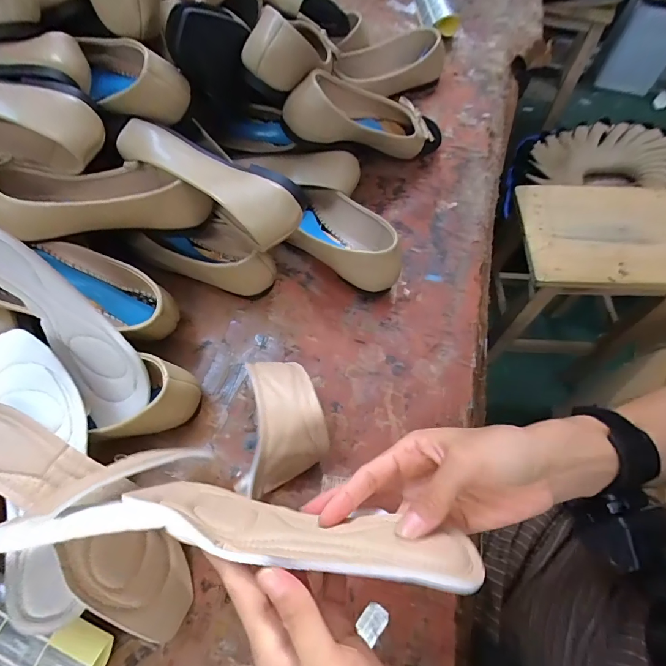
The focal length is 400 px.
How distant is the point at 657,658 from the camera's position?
27.9 cm

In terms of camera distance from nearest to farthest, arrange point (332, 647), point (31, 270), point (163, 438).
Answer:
point (332, 647), point (31, 270), point (163, 438)

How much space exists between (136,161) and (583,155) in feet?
4.09

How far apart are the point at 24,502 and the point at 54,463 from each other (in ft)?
0.10

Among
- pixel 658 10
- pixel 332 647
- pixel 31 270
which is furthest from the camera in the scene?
pixel 658 10

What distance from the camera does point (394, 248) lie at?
41.3 cm

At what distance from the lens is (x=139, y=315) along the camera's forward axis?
431 millimetres

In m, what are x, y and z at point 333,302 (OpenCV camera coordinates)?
(0.001, -0.037, 0.468)

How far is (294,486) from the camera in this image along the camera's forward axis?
0.37 meters

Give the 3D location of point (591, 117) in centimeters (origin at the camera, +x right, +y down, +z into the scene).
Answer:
(110.7, -92.6, 169.8)

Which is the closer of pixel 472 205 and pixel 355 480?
pixel 355 480

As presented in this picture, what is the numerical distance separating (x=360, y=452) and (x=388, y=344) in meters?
0.12

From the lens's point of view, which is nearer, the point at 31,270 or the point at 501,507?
the point at 501,507

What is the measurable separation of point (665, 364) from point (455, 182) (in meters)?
0.52

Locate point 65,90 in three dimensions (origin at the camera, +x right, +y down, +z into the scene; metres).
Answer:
(-0.250, -0.226, 0.369)

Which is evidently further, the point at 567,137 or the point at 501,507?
the point at 567,137

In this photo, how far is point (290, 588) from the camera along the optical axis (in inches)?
8.10

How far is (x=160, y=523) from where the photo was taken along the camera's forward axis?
22.9cm

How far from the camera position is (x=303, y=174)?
19.60 inches

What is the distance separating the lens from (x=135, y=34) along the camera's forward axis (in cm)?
39.5

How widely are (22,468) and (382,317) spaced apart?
1.176 ft

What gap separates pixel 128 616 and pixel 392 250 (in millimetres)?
386

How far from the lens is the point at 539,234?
2.451ft
